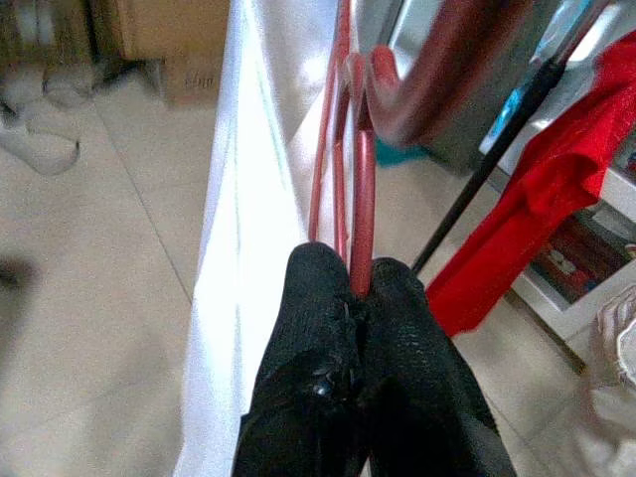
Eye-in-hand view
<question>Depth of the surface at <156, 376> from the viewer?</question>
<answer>32 inches</answer>
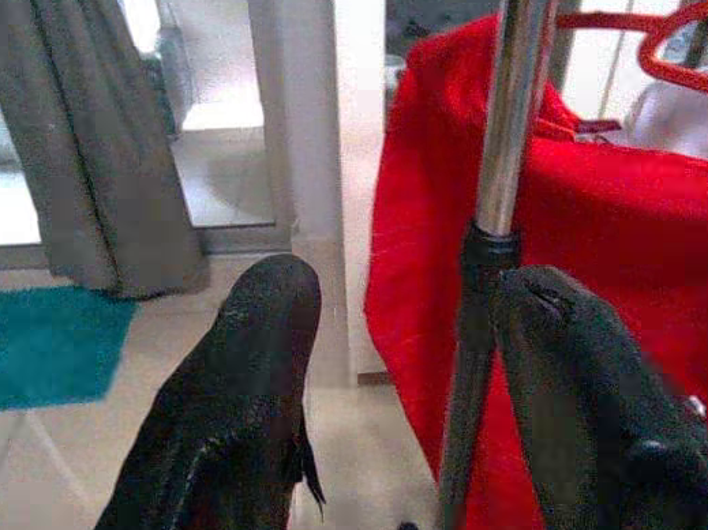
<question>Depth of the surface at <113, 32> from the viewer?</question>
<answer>34 inches</answer>
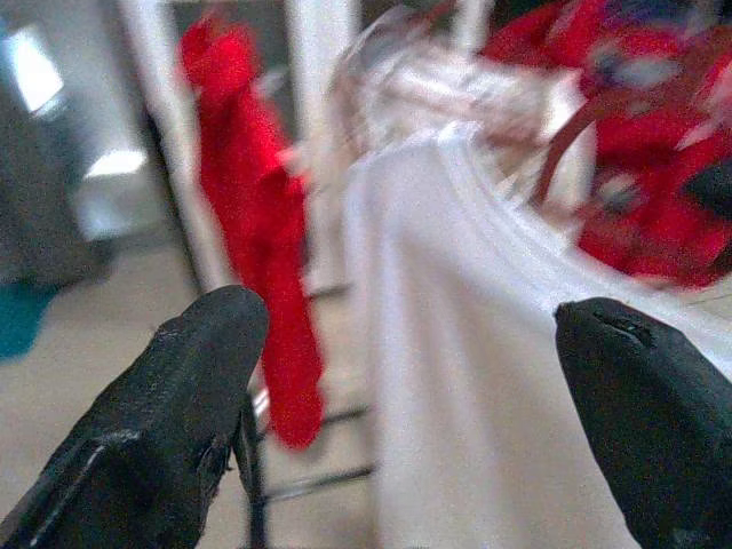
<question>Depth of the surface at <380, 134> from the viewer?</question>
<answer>24 inches</answer>
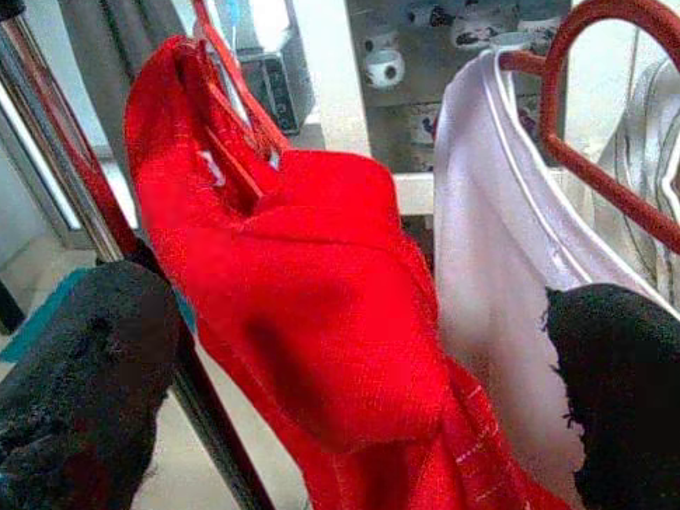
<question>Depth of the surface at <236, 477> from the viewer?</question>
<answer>15 inches</answer>
